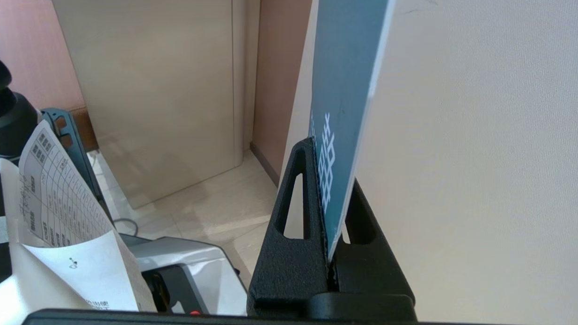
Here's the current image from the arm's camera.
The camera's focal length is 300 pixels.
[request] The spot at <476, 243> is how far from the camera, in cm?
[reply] 38.8 cm.
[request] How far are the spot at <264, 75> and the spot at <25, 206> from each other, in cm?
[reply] 76.4 cm.
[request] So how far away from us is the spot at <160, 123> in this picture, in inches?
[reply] 31.8 in.
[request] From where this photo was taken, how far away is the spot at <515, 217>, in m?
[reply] 0.331 m.
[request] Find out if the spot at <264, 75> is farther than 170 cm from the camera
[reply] No.
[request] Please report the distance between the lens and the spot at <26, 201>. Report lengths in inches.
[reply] 7.0 in.
